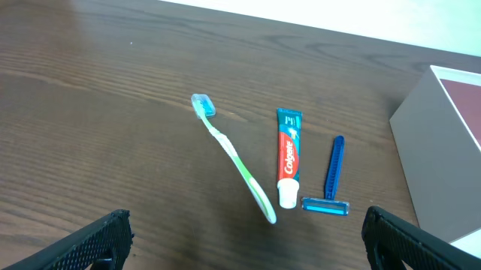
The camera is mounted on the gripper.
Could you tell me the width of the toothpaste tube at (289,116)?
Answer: 0.9 inches.
